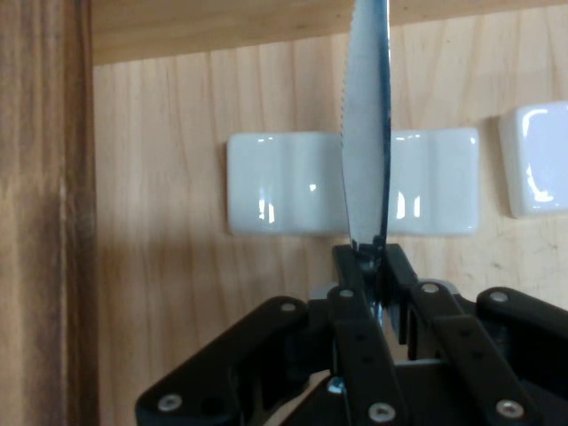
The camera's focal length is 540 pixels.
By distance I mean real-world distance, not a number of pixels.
| d(point (551, 85), point (299, 107)) | 109 millimeters |
| measured depth of point (551, 85) | 233 millimeters |
| point (465, 112) range from camera | 235 millimeters |
| point (191, 163) range from camera | 248 millimeters |
| point (232, 166) distance from lens | 228 millimeters |
| range to point (299, 107) | 245 millimeters |
| nearer the camera, point (516, 140) or point (92, 408) | point (92, 408) |
